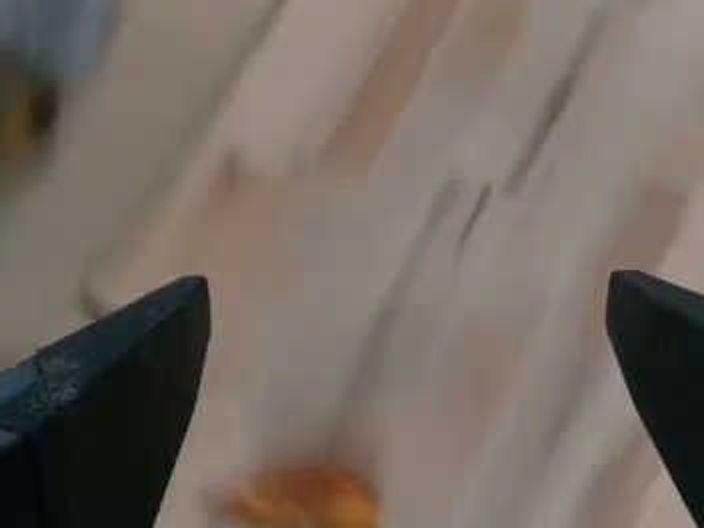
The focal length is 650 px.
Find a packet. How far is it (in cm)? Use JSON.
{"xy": [297, 501], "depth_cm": 37.4}
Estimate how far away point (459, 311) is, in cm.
38.7
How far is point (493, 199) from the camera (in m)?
0.398
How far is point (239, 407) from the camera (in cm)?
38.8
